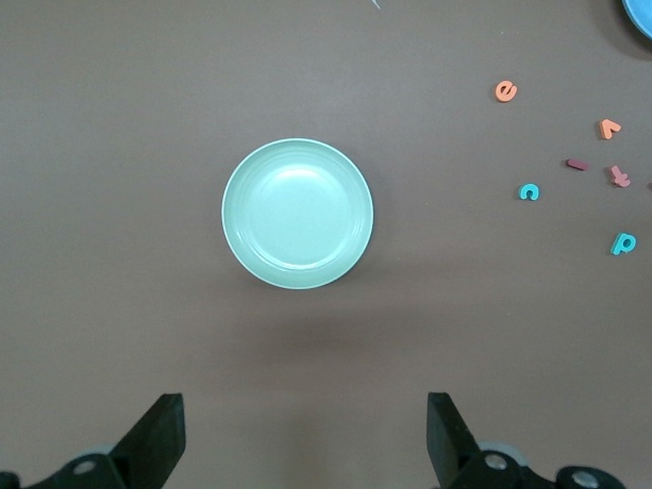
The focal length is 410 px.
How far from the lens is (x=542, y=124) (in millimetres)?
535

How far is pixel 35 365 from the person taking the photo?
60.6cm

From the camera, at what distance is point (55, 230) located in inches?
22.51

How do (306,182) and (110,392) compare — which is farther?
(110,392)

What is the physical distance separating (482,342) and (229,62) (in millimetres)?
516

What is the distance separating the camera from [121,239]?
0.572m

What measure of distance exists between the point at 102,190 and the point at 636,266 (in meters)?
0.744

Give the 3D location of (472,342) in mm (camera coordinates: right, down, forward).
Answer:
(211, 141, 586)

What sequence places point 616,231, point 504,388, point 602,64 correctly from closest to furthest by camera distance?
point 602,64 → point 616,231 → point 504,388

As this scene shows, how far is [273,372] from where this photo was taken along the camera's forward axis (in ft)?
1.968

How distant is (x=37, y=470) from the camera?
0.634 meters

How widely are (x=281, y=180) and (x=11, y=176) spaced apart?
1.205ft

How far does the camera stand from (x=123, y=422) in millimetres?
618

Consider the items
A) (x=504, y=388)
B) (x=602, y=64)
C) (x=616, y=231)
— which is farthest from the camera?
(x=504, y=388)

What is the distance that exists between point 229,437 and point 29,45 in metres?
0.601

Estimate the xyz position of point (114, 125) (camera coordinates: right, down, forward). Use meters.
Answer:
(-0.280, -0.157, 0.547)

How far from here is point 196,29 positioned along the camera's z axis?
524mm

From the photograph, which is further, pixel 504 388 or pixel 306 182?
pixel 504 388

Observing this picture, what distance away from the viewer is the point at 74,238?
573 millimetres

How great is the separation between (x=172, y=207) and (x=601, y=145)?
0.581m

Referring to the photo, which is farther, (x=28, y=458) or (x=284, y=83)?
(x=28, y=458)

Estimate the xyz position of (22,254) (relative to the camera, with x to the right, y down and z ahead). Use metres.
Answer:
(-0.424, 0.014, 0.578)

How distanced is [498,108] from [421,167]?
124mm
